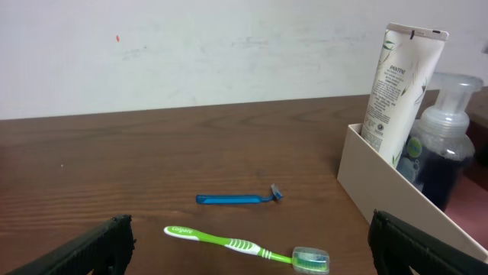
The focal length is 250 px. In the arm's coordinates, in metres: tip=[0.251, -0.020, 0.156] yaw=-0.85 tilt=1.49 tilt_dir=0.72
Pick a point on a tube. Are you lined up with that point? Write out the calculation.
Tube: at (412, 44)
Going straight down, the gripper lands: below the picture
Gap right in the picture ≈ 0.160 m
Gap up in the picture ≈ 0.184 m
Picture right, in the arm's axes = (cos(yaw), sin(yaw)) = (cos(-0.85), sin(-0.85)) = (0.660, -0.751)
Picture up, in the arm's axes = (-sin(yaw), cos(yaw)) = (0.751, 0.660)
Move = gap right * picture right + gap up * picture up = 0.160 * (0.660, -0.751) + 0.184 * (0.751, 0.660) = (0.244, 0.001) m
Goal = tip + move = (0.251, -0.020) + (0.244, 0.001) = (0.495, -0.019) m
Distance to move = sqrt(0.244^2 + 0.001^2) = 0.244 m
Lined up (within 0.02 m)? 0.244 >= 0.02, so no
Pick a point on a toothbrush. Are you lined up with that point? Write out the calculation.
Toothbrush: at (309, 260)
Going straight down, the gripper lands: below the picture
Gap right in the picture ≈ 0.063 m
Gap up in the picture ≈ 0.087 m
Picture right, in the arm's axes = (cos(yaw), sin(yaw)) = (cos(-0.85), sin(-0.85)) = (0.660, -0.751)
Picture up, in the arm's axes = (-sin(yaw), cos(yaw)) = (0.751, 0.660)
Move = gap right * picture right + gap up * picture up = 0.063 * (0.660, -0.751) + 0.087 * (0.751, 0.660) = (0.107, 0.010) m
Goal = tip + move = (0.251, -0.020) + (0.107, 0.010) = (0.358, -0.010) m
Distance to move = sqrt(0.107^2 + 0.010^2) = 0.107 m
Lined up (within 0.02 m)? 0.107 >= 0.02, so no
